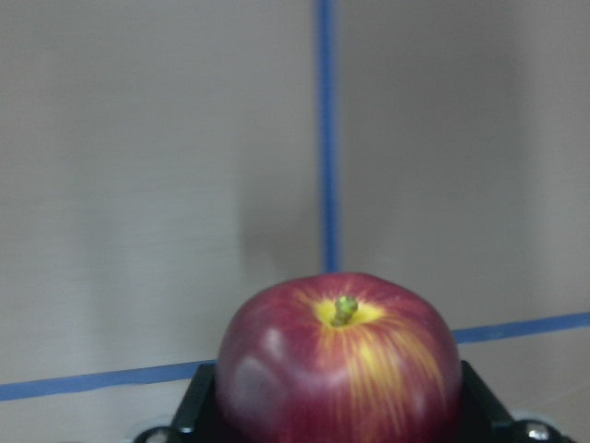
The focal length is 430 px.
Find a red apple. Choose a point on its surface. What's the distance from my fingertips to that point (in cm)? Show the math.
Where the fingertips would meet: at (330, 376), depth ≈ 16.0 cm
Red apple: at (373, 376), depth ≈ 12.2 cm
Ahead = object depth - fingertip depth = 12.2 - 16.0 = -3.8 cm
Right of the fingertips ≈ 0.9 cm
Down from the fingertips ≈ -1.4 cm
Distance = √(ahead² + right² + down²) = √((-3.8)² + 0.9² + (-1.4)²) = 4.1 cm
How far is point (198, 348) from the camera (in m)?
0.265
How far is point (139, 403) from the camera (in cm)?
26.6
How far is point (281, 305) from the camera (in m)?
0.147
